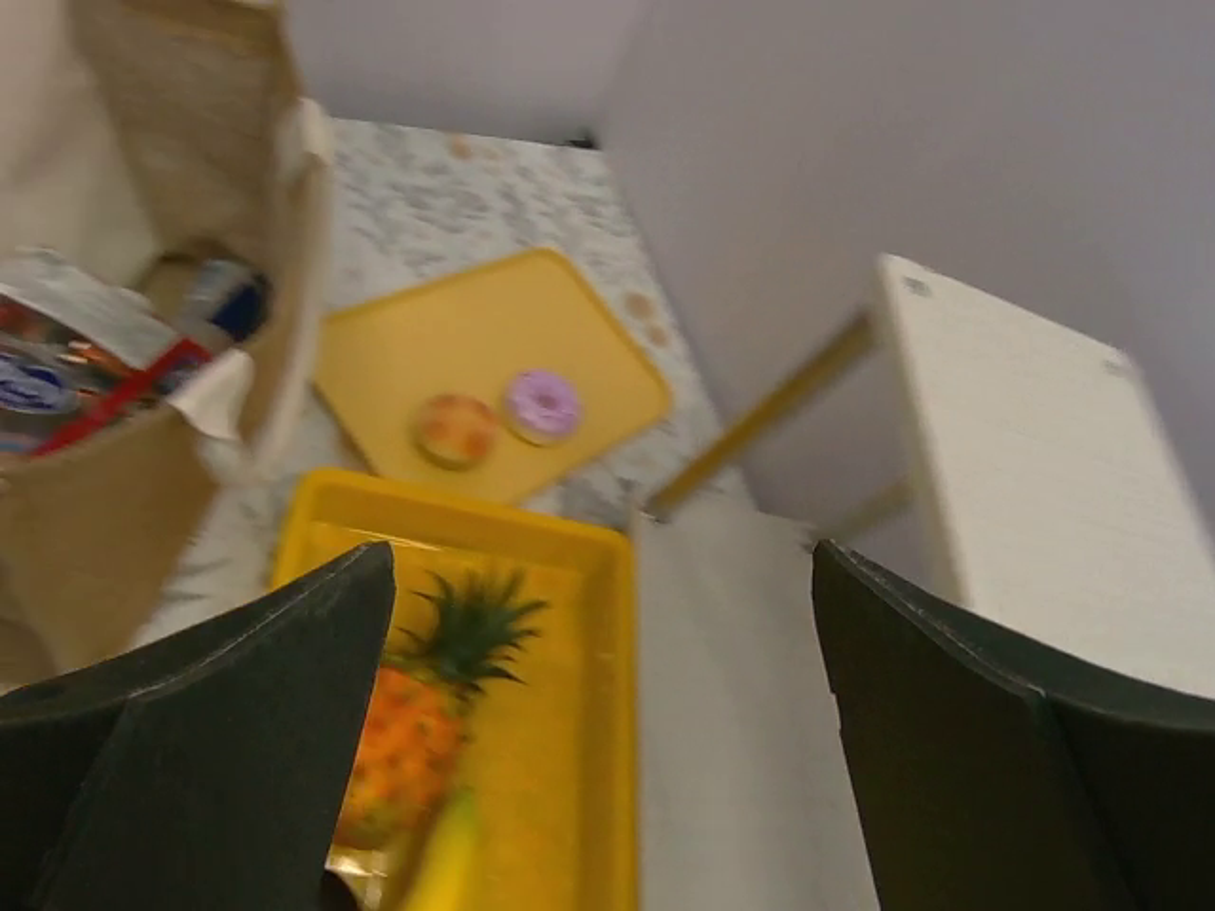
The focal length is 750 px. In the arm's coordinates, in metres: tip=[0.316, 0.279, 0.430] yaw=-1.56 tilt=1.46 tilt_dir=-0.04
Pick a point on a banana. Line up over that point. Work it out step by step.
Banana: pixel (445, 877)
Going straight down, the gripper lands at: (324, 817)
Gap right in the picture ≈ 0.065 m
Gap up in the picture ≈ -0.034 m
Picture right, in the arm's axes = (cos(yaw), sin(yaw)) = (cos(-1.56), sin(-1.56)) = (0.011, -1.000)
Picture up, in the arm's axes = (-sin(yaw), cos(yaw)) = (1.000, 0.011)
Move = gap right × picture right + gap up × picture up = 0.065 × (0.011, -1.000) + (-0.034) × (1.000, 0.011) = (-0.033, -0.065) m
Target = tip + move = (0.316, 0.279) + (-0.033, -0.065) = (0.283, 0.214) m
Length of the move = √((-0.033)² + (-0.065)²) = 0.073 m
Lined up before moving (within 0.02 m)? 0.073 ≥ 0.02, so no
